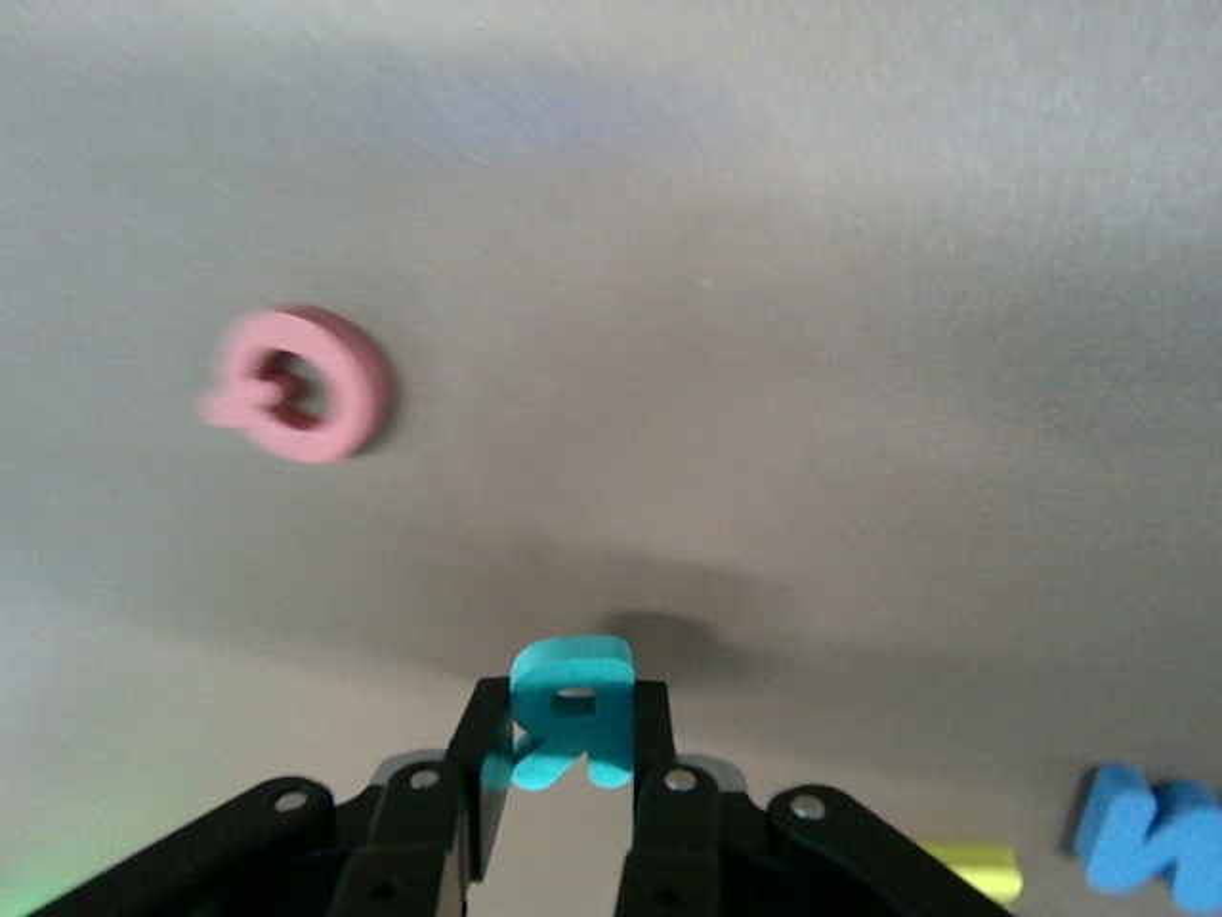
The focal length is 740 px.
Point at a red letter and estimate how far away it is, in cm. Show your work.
Position in the image: (296, 383)
Edges: (225, 344), (384, 423)
Size in the image = √((384 - 225)² + (423 - 344)²) = 178 px
Physical size ≈ 3.4 cm
Depth = focal length × physical size / size in the image = 740 × 3.4 / 178 = 14.1 cm
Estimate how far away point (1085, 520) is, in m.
0.14
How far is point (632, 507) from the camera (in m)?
0.16
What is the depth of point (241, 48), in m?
0.13
